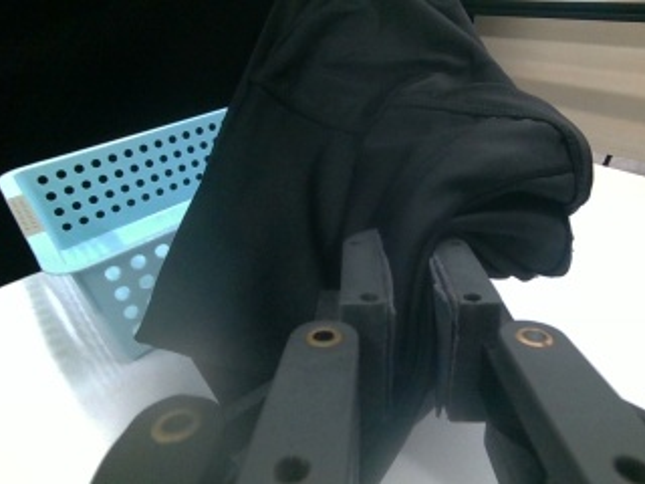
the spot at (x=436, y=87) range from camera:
15.9 cm
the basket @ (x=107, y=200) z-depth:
44.3 cm
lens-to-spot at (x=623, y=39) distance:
118.0 cm
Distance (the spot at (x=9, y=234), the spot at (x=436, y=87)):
121.9 cm
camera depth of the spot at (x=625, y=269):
31.0 cm
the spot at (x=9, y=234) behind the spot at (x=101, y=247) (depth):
66.1 cm
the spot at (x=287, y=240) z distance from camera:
17.5 cm
